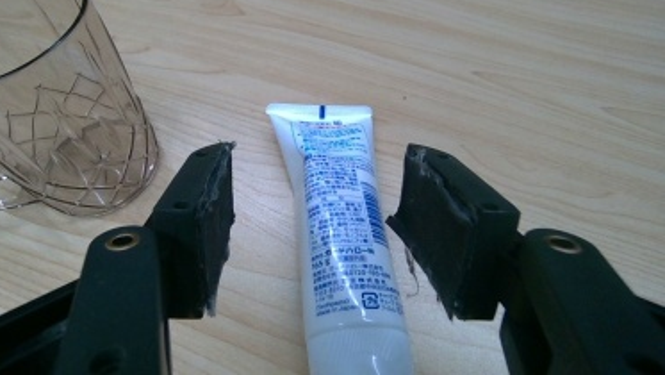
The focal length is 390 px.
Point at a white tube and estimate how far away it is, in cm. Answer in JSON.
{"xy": [357, 333], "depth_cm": 13.5}
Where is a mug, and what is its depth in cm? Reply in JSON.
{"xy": [20, 86], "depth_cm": 13.2}
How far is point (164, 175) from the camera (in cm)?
22.1
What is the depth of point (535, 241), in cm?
6.8
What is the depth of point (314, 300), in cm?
14.9
